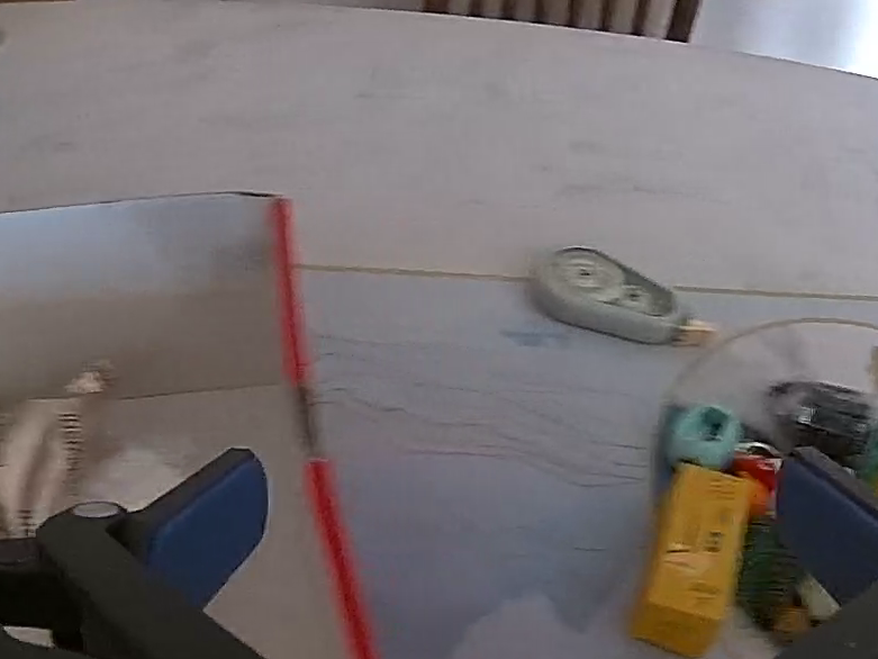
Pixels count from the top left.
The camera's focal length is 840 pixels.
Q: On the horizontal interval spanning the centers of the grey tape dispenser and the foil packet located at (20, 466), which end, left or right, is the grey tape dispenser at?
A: right
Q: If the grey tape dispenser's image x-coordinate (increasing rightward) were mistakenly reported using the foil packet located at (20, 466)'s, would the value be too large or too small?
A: too small
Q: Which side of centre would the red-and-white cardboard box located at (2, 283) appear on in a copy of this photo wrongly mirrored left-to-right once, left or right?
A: right
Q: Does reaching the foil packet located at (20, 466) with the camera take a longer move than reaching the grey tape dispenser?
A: no
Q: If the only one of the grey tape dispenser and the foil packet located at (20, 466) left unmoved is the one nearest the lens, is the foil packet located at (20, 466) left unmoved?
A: yes
